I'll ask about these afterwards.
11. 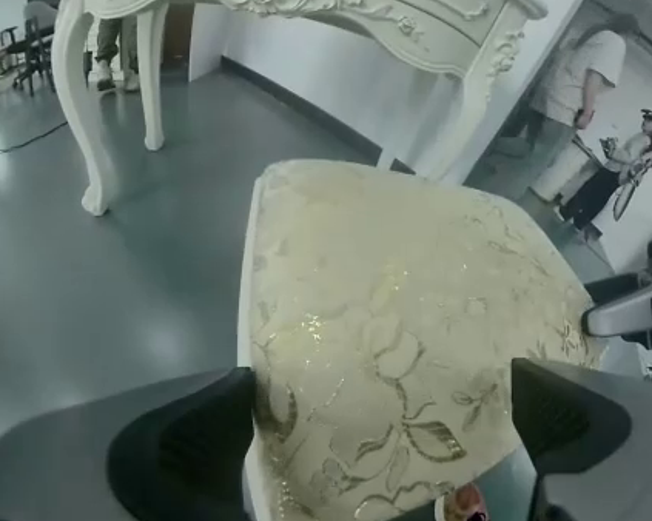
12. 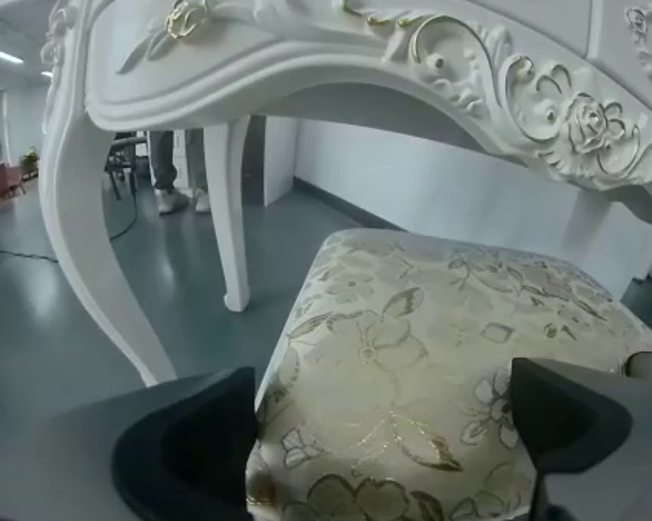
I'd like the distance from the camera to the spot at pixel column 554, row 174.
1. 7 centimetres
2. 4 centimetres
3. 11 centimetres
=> 3. 11 centimetres
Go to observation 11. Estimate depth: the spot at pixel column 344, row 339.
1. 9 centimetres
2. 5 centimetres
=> 1. 9 centimetres
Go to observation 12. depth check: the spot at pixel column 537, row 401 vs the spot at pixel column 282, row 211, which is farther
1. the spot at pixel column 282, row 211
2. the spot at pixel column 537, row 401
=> 1. the spot at pixel column 282, row 211
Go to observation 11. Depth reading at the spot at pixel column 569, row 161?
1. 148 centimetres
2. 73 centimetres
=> 1. 148 centimetres
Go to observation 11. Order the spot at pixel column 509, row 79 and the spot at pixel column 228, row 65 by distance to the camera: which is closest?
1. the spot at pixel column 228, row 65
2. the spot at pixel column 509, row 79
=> 2. the spot at pixel column 509, row 79
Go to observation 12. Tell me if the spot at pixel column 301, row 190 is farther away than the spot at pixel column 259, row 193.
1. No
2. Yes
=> 2. Yes
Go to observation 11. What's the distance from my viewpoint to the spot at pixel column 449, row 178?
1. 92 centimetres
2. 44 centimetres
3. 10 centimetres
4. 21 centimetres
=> 1. 92 centimetres
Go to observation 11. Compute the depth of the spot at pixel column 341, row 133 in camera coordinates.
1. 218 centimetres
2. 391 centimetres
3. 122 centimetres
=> 3. 122 centimetres
